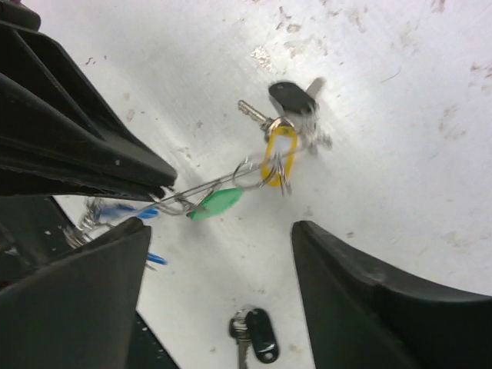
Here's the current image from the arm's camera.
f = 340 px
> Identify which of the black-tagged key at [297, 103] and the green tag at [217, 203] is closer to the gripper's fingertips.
The green tag.
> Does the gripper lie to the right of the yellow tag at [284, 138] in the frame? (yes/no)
No.
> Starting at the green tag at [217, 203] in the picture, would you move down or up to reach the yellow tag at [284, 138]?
Up.
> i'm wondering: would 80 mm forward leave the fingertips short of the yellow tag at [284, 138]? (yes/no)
Yes.
